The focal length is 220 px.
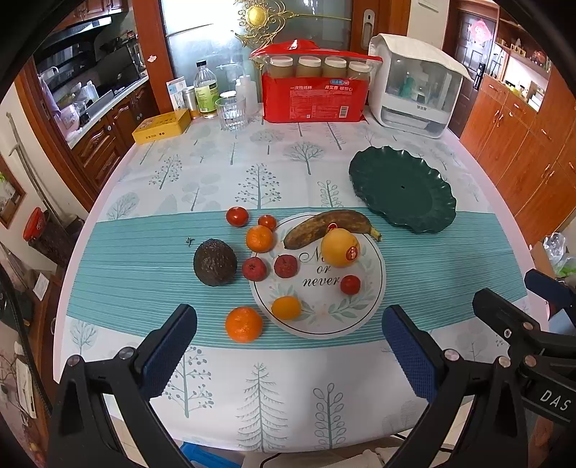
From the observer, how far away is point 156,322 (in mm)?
273

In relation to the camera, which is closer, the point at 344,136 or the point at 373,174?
the point at 373,174

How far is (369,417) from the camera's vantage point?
0.203 meters

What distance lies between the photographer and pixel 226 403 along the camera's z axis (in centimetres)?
21.8

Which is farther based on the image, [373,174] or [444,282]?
[373,174]

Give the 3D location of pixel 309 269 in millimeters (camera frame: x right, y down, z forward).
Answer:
(33, 37, 319)

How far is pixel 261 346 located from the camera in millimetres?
262

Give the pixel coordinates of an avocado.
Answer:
(215, 263)

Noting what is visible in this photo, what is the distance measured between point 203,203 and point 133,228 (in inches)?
6.23

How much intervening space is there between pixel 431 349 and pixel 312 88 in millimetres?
579

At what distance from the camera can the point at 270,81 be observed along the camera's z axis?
16.88 inches

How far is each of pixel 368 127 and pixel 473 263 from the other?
45.9 centimetres

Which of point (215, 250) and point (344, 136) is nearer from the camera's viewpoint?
point (215, 250)

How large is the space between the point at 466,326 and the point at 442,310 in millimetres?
61

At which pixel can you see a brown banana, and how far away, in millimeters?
(331, 225), 327 millimeters

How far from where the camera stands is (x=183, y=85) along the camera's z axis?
1.796 feet

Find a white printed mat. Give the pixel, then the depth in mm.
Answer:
(324, 324), 276 mm

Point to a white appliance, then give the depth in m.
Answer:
(414, 86), 0.429 m

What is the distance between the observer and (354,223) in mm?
331

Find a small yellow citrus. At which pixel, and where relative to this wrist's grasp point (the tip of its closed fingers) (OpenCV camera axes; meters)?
(286,308), offset (0.000, 0.045, 0.135)

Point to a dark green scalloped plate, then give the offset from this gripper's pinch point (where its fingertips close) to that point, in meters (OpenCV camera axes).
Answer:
(403, 189), offset (0.239, -0.146, 0.268)

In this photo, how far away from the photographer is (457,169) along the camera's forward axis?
46.3 cm

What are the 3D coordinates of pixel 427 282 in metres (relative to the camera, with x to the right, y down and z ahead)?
(0.226, 0.063, 0.301)
